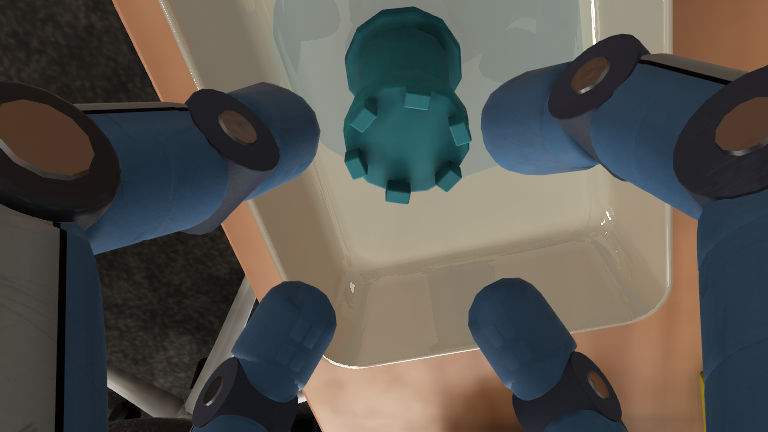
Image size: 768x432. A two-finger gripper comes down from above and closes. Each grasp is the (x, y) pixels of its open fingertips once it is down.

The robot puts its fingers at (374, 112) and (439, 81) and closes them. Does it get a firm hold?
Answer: No

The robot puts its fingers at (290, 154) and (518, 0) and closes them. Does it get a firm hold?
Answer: Yes

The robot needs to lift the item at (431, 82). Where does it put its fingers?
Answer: [[308, 101], [500, 90]]

